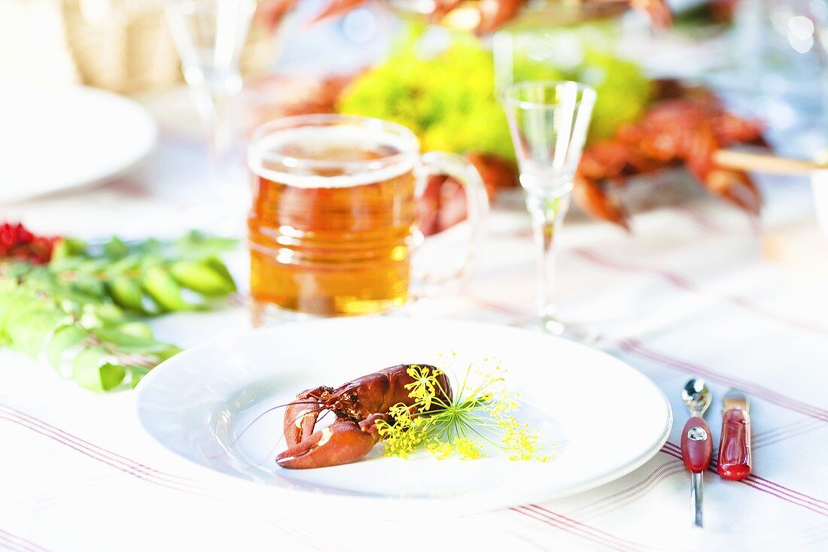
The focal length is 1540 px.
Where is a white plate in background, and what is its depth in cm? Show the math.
Location: (422, 483)
Edge pixels: (137, 400), (671, 420)
Span in pixels = sqrt((671 - 137)^2 + (420 - 400)^2) = 534 px
True span ≈ 27.2 cm
Distance = focal length * true span / span in pixels = 1540 * 27.2 / 534 = 78.4 cm
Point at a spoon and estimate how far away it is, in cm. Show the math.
Location: (696, 441)
Edge pixels: (696, 378), (696, 526)
Span in pixels = 526 - 378 = 148 px
True span ≈ 7.4 cm
Distance = focal length * true span / span in pixels = 1540 * 7.4 / 148 = 77.0 cm
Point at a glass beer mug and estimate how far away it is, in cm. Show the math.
Location: (342, 215)
Edge pixels: (251, 271), (452, 154)
Span in pixels = sqrt((452 - 251)^2 + (271 - 154)^2) = 233 px
True span ≈ 13.9 cm
Distance = focal length * true span / span in pixels = 1540 * 13.9 / 233 = 91.9 cm
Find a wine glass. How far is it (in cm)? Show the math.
Location: (548, 173)
Edge pixels: (546, 81), (555, 335)
Span in pixels = sqrt((555 - 546)^2 + (335 - 81)^2) = 254 px
True span ≈ 14.8 cm
Distance = focal length * true span / span in pixels = 1540 * 14.8 / 254 = 89.7 cm
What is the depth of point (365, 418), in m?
0.766
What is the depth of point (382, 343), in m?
0.848
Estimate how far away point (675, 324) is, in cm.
96.4
